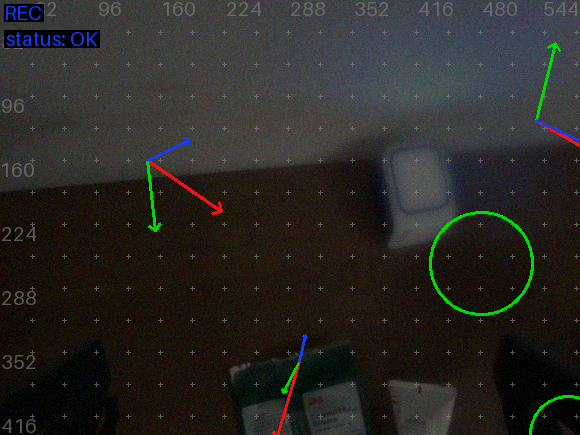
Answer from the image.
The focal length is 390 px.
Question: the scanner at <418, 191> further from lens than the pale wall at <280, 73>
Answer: Yes

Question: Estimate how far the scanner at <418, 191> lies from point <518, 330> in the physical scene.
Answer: 23.1cm

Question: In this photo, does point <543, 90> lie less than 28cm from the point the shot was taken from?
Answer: No

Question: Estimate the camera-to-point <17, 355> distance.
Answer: 44.3cm

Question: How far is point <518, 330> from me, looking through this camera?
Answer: 50.4cm

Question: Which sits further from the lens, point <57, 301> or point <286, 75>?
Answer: Point <57, 301>

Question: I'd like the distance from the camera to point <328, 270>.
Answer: 51.4cm

